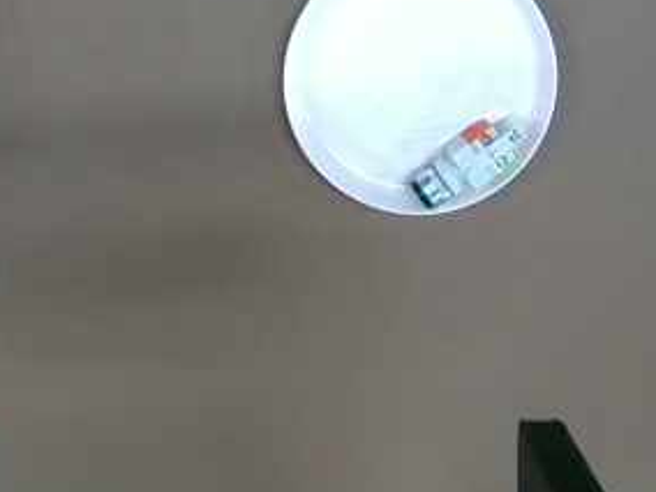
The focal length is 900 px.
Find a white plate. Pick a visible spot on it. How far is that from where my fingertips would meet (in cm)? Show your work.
Where the fingertips would meet: at (255, 440), depth ≈ 16.4 cm
White plate: at (419, 42), depth ≈ 61.4 cm
Forward = object depth - fingertip depth = 61.4 - 16.4 = 45.0 cm
Right of the fingertips ≈ 8.2 cm
Down from the fingertips ≈ -10.9 cm
Total distance = √(forward² + right² + down²) = √(45.0² + 8.2² + (-10.9)²) = 47.0 cm
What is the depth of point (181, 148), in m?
0.63
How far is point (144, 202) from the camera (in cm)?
64.0
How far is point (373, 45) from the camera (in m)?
0.61
